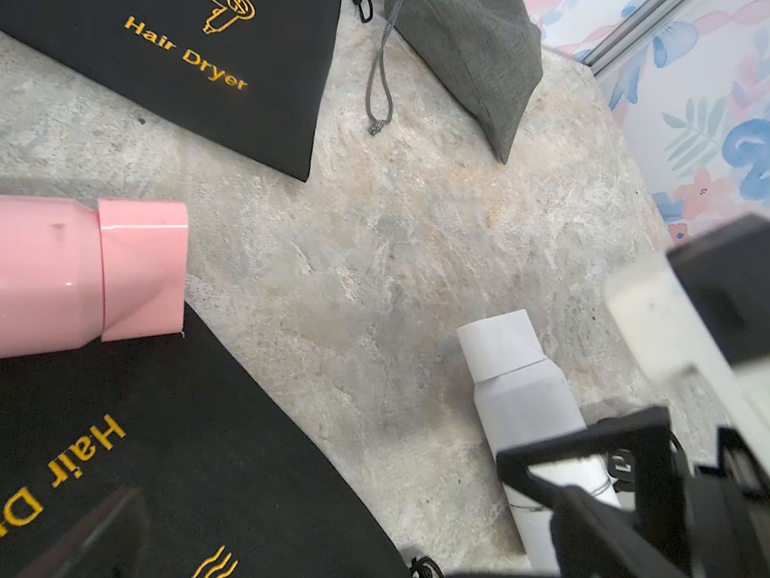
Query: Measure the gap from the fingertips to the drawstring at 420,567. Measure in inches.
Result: Around 7.9 in
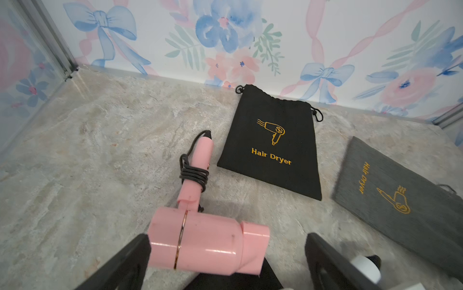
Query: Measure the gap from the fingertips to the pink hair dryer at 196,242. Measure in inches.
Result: Around 4.8 in
